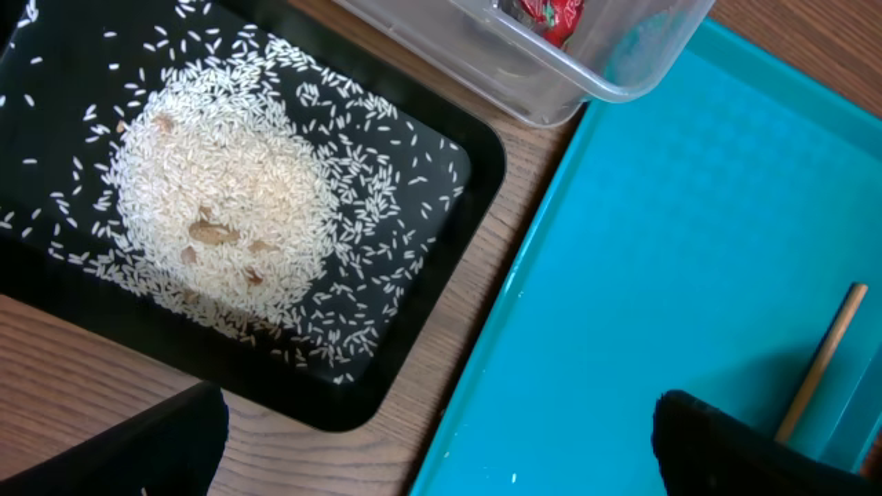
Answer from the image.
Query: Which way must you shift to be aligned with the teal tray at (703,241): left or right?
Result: Right
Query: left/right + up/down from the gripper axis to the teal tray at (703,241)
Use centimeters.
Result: Right: 17.5cm / down: 5.4cm
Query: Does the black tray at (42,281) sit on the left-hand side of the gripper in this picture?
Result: Yes
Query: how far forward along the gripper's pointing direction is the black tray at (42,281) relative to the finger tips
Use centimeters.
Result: 13.2cm
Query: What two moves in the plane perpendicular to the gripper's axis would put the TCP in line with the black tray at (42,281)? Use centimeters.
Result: Left: 21.3cm / down: 4.7cm
